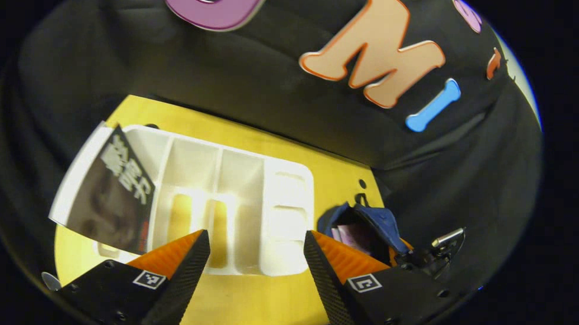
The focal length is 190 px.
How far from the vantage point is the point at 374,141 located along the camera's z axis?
65.8cm

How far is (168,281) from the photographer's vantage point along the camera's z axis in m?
0.059

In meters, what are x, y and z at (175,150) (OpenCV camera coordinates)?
(-0.182, -0.021, 0.264)

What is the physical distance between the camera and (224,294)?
0.291 m

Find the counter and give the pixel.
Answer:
(243, 309)

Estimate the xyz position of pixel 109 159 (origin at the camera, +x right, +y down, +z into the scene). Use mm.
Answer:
(-211, -3, 148)

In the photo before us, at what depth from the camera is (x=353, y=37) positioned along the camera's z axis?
264mm

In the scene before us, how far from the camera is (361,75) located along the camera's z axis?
36.0 centimetres

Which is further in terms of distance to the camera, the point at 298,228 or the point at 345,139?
the point at 345,139

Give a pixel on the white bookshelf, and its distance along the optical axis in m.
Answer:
(226, 203), 0.421 m

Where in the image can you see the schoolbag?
(364,229)

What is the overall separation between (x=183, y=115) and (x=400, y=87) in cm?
60.5

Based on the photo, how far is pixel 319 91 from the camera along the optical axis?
0.424 m

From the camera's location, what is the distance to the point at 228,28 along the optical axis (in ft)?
0.822

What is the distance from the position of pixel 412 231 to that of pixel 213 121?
1.041m

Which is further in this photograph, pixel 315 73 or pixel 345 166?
pixel 345 166

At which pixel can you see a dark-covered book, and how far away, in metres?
[111, 203], 0.154 metres

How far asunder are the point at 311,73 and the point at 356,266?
397mm

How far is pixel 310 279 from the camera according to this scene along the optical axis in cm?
41.8

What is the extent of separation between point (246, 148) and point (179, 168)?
0.256 metres

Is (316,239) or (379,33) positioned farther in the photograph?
(379,33)
